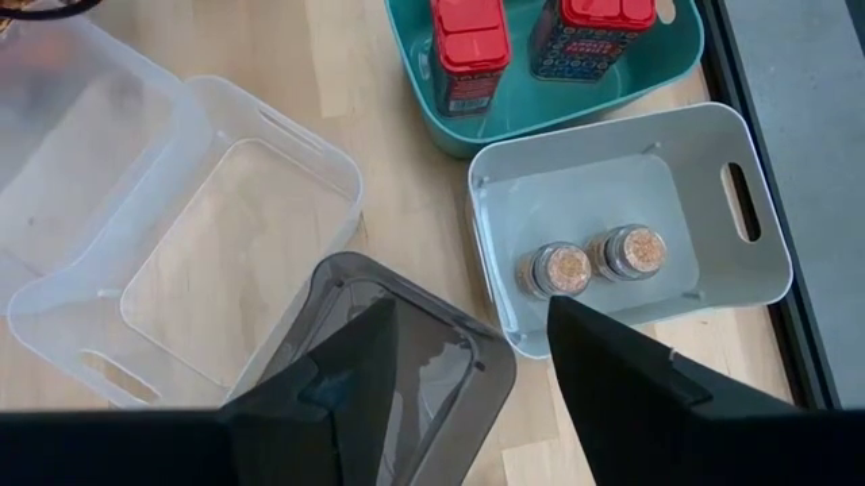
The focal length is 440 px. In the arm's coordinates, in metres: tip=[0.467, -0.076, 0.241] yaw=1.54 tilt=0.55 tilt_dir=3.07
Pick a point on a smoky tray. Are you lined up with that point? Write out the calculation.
Smoky tray: pixel (446, 353)
Spot straight below the gripper: (434, 325)
Gap right in the picture: about 0.010 m
Gap up in the picture: about -0.022 m
Picture right, in the arm's axes = (cos(yaw), sin(yaw)) = (cos(1.54), sin(1.54)) = (0.031, 1.000)
Picture up, in the arm's axes = (-sin(yaw), cos(yaw)) = (-1.000, 0.031)
Move = gap right * picture right + gap up * picture up = 0.010 * (0.031, 1.000) + (-0.022) * (-1.000, 0.031) = (0.022, 0.009) m
New position = tip + move = (0.467, -0.076) + (0.022, 0.009) = (0.489, -0.067) m
Distance to move = sqrt(0.022^2 + 0.009^2) = 0.024 m
Lined up (within 0.02 m)? 0.024 >= 0.02, so no
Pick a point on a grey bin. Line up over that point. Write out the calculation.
Grey bin: pixel (715, 149)
Spot straight below the gripper: (434, 325)
Gap right in the picture: about 0.202 m
Gap up in the picture: about 0.126 m
Picture right, in the arm's axes = (cos(yaw), sin(yaw)) = (cos(1.54), sin(1.54)) = (0.031, 1.000)
Picture up, in the arm's axes = (-sin(yaw), cos(yaw)) = (-1.000, 0.031)
Move = gap right * picture right + gap up * picture up = 0.202 * (0.031, 1.000) + 0.126 * (-1.000, 0.031) = (-0.120, 0.206) m
New position = tip + move = (0.467, -0.076) + (-0.120, 0.206) = (0.347, 0.130) m
Distance to move = sqrt((-0.120)^2 + 0.206^2) = 0.238 m
Lined up already (within 0.02 m)? 0.238 >= 0.02, so no
